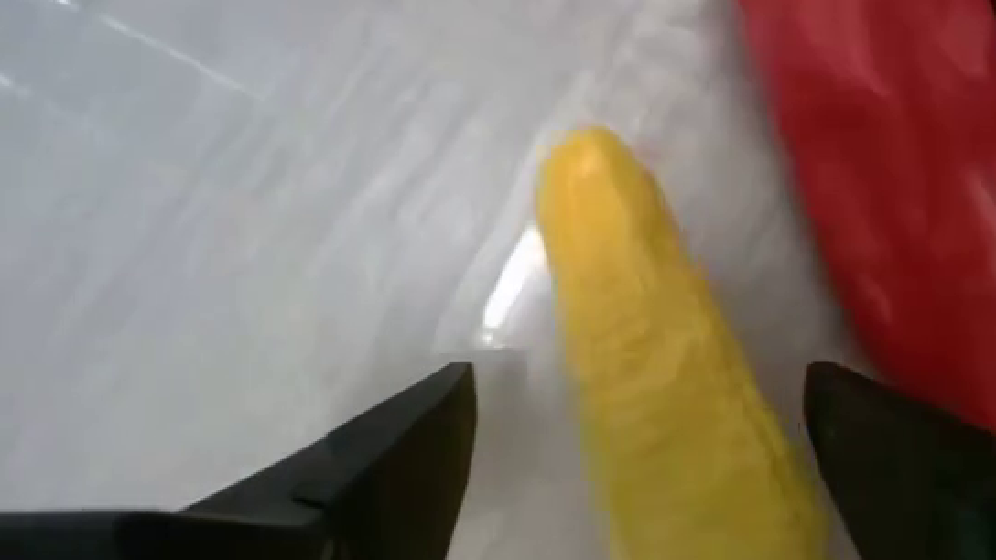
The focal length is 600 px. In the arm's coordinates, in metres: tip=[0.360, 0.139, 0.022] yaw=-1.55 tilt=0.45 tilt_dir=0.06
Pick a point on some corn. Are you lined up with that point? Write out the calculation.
Corn: at (672, 410)
Going straight down, the gripper lands at: (638, 390)
Error right in the picture ~ 0.007 m
Error up in the picture ~ -0.004 m
Picture right, in the arm's axes = (cos(yaw), sin(yaw)) = (cos(-1.55), sin(-1.55)) = (0.021, -1.000)
Picture up, in the arm's axes = (-sin(yaw), cos(yaw)) = (1.000, 0.021)
Move = error right * picture right + error up * picture up = 0.007 * (0.021, -1.000) + (-0.004) * (1.000, 0.021) = (-0.004, -0.007) m
Target = tip + move = (0.360, 0.139) + (-0.004, -0.007) = (0.356, 0.132) m
Length of the move = sqrt((-0.004)**2 + (-0.007)**2) = 0.008 m
Lined up (within 0.02 m)? 0.008 < 0.02, so yes
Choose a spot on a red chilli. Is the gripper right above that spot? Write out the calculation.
Red chilli: at (910, 193)
Going straight down, the gripper lands at: (638, 390)
Error right in the picture ~ 0.052 m
Error up in the picture ~ 0.037 m
Picture right, in the arm's axes = (cos(yaw), sin(yaw)) = (cos(-1.55), sin(-1.55)) = (0.021, -1.000)
Picture up, in the arm's axes = (-sin(yaw), cos(yaw)) = (1.000, 0.021)
Move = error right * picture right + error up * picture up = 0.052 * (0.021, -1.000) + 0.037 * (1.000, 0.021) = (0.038, -0.051) m
Target = tip + move = (0.360, 0.139) + (0.038, -0.051) = (0.398, 0.088) m
Length of the move = sqrt(0.038**2 + (-0.051)**2) = 0.064 m
Lined up (within 0.02 m)? 0.064 >= 0.02, so no
